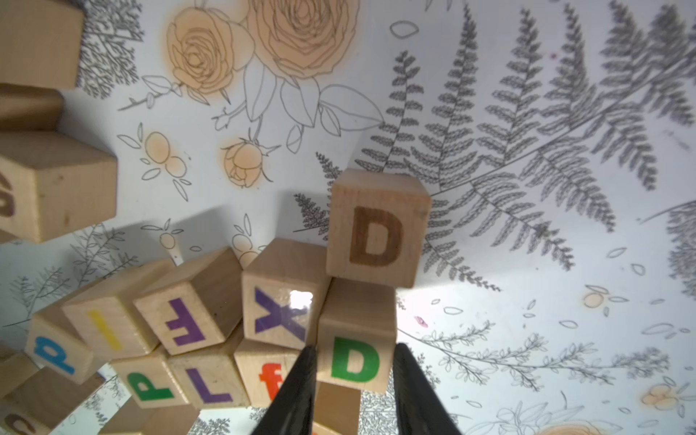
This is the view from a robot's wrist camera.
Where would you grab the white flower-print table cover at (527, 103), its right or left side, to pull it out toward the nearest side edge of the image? Right.
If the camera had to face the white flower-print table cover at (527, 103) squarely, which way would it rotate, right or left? Right.
